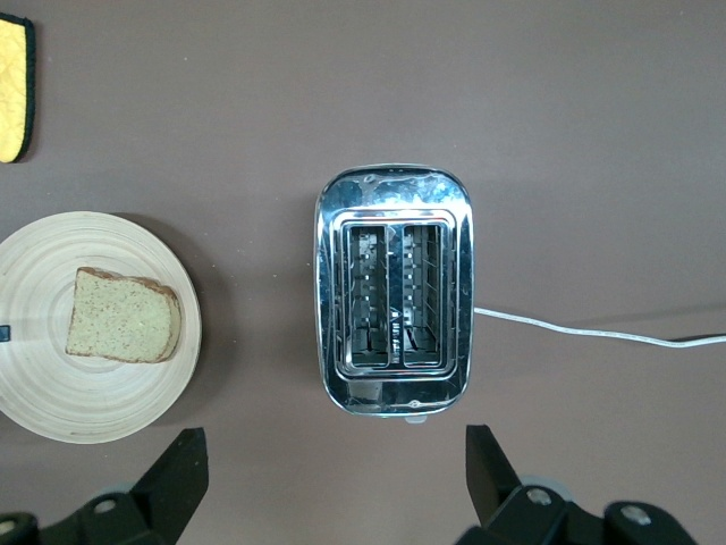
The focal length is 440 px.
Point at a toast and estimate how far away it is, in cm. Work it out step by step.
Pixel: (120, 316)
Endpoints: (73, 310), (181, 325)
Span in the image = sqrt((181 - 73)**2 + (325 - 310)**2) = 109 px
True span ~ 14.2 cm
Depth = focal length * true span / span in the image = 440 * 14.2 / 109 = 57.3 cm
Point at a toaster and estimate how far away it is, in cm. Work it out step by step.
Pixel: (393, 290)
Endpoints: (394, 165), (394, 416)
Span in the image = 416 - 165 = 251 px
True span ~ 24.7 cm
Depth = focal length * true span / span in the image = 440 * 24.7 / 251 = 43.3 cm
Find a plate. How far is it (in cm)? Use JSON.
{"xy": [68, 397], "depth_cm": 60.2}
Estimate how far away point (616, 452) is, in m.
0.64
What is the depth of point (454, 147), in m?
0.58
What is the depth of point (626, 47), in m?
0.57
